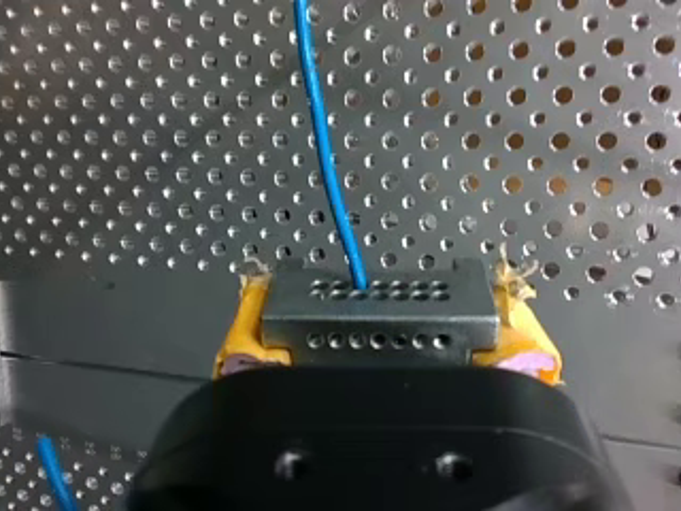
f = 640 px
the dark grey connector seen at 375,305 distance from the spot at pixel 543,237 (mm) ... 200
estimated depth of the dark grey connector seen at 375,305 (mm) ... 115
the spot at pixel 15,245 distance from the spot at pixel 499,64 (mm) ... 313
